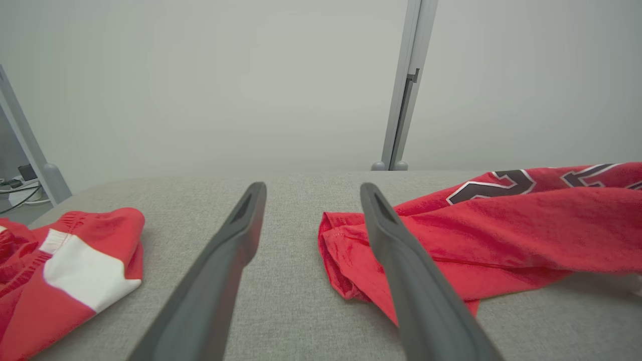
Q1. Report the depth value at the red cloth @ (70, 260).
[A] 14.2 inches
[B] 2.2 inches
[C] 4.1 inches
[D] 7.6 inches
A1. [D] 7.6 inches

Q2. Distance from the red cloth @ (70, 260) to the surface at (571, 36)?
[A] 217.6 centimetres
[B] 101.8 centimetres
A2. [B] 101.8 centimetres

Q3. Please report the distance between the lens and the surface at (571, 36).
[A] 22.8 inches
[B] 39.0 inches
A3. [A] 22.8 inches

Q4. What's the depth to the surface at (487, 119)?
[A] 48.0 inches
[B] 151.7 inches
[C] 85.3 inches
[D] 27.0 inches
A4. [D] 27.0 inches

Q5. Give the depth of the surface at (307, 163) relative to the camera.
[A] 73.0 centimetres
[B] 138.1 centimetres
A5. [A] 73.0 centimetres

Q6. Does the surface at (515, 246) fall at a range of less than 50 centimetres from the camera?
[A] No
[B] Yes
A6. [B] Yes

